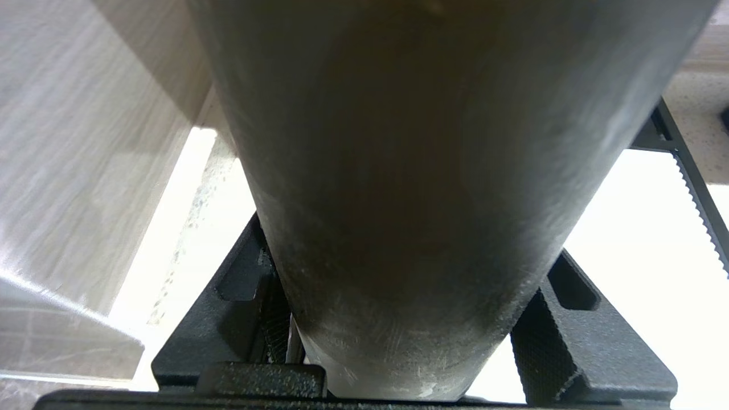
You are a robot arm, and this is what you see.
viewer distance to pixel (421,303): 3.3 inches.
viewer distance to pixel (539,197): 2.5 inches.
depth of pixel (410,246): 2.8 inches.
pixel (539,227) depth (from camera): 2.8 inches.
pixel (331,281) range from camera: 3.3 inches.
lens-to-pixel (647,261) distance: 7.5 inches.
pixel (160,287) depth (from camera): 8.7 inches.
